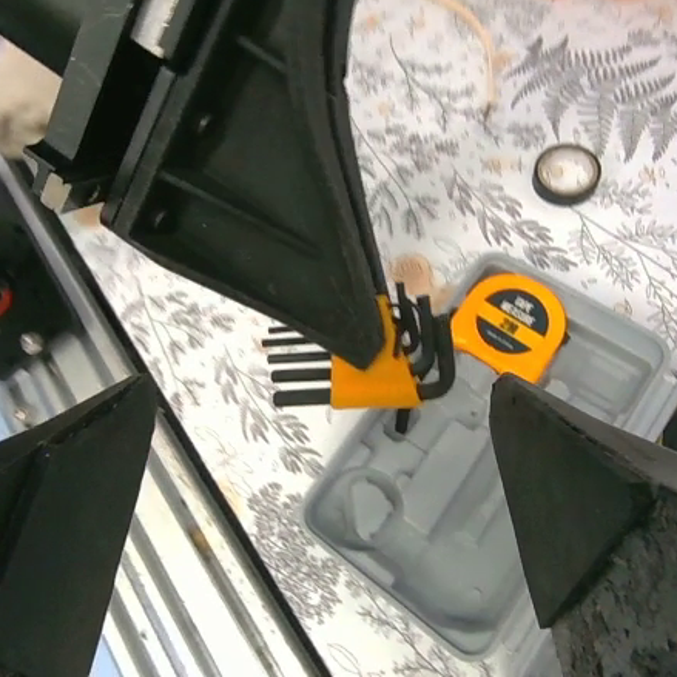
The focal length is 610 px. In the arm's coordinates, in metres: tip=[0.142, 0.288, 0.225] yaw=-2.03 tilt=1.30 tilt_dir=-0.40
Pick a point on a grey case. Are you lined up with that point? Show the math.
Grey case: at (412, 508)
Spot straight below the gripper: (398, 496)
Gap right in the image ≈ 0.008 m
Gap up in the image ≈ -0.007 m
Image right, in the arm's axes = (cos(yaw), sin(yaw)) = (cos(-2.03), sin(-2.03)) = (-0.443, -0.896)
Image up, in the arm's axes = (-sin(yaw), cos(yaw)) = (0.896, -0.443)
Move = gap right × image right + gap up × image up = 0.008 × (-0.443, -0.896) + (-0.007) × (0.896, -0.443) = (-0.010, -0.004) m
Target = tip + move = (0.142, 0.288) + (-0.010, -0.004) = (0.132, 0.284) m
Distance to move = √((-0.010)² + (-0.004)²) = 0.011 m
Lined up (within 0.02 m)? 0.011 < 0.02, so yes
